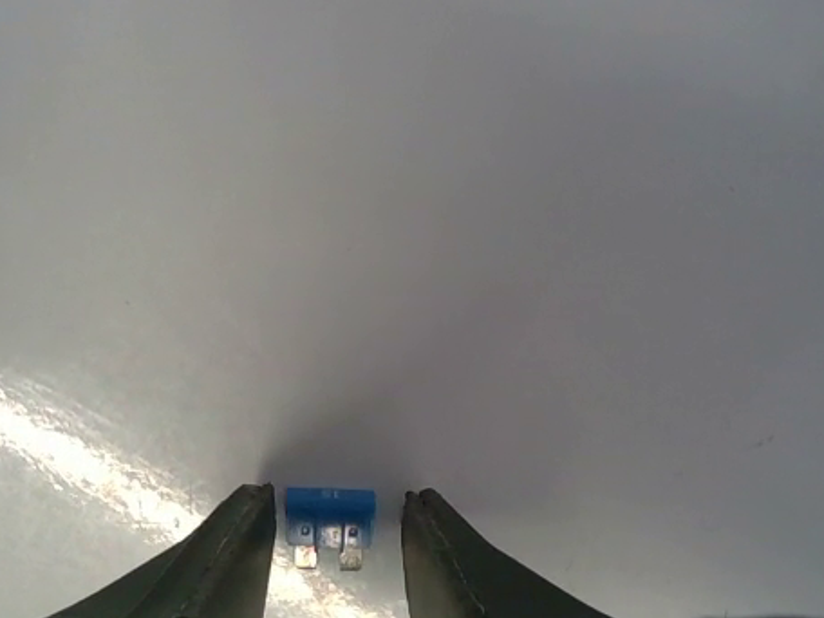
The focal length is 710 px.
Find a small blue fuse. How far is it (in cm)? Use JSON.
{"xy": [327, 519], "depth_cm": 15.2}
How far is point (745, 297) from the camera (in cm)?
13.9
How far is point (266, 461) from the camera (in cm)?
15.0
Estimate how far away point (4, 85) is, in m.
0.128
